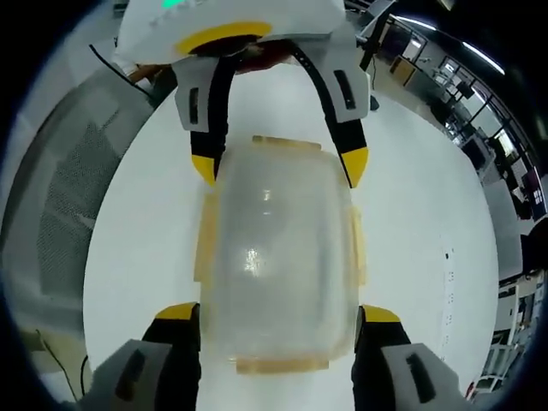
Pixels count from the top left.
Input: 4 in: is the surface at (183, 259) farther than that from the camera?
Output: Yes
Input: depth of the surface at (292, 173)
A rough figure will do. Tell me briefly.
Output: Around 6 in.
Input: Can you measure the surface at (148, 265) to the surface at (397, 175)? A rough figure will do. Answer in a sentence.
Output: That's roughly 15 in.
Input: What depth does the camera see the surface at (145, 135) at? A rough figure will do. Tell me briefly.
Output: Maybe 9 in.
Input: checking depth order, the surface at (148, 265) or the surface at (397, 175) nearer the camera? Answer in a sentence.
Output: The surface at (148, 265) sits closer.
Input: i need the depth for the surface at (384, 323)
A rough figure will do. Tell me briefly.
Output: About 3 in from the camera.
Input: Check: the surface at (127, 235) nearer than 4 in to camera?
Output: No
